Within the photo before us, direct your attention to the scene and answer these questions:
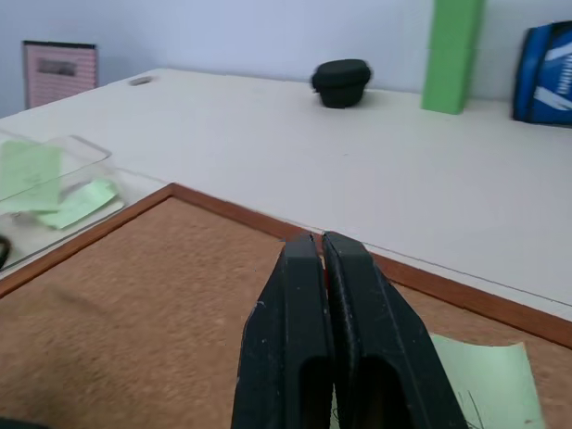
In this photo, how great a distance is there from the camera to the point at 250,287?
0.773 feet

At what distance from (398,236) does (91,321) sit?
221mm

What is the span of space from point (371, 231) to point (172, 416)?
7.57 inches

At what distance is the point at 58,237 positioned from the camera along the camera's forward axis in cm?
31.0

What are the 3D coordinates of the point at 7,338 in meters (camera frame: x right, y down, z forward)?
(-0.164, 0.073, 0.212)

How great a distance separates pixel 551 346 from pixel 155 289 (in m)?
0.228

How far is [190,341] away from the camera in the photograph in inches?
8.00

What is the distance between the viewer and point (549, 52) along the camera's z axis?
0.432m

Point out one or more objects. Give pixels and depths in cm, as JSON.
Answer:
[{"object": "green note", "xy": [485, 384], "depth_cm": 17.1}]

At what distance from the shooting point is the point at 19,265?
11.10 inches

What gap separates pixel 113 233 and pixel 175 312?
0.371 feet

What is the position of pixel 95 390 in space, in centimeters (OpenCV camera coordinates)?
(-9.6, 8.9, 18.1)

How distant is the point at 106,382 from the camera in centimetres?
18.5

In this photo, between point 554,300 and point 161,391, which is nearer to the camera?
point 161,391

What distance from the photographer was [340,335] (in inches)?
2.58

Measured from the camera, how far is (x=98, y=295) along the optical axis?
23.7 centimetres

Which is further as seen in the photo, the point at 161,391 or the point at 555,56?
the point at 555,56

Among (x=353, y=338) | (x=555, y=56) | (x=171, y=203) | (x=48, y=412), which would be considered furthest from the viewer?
(x=555, y=56)
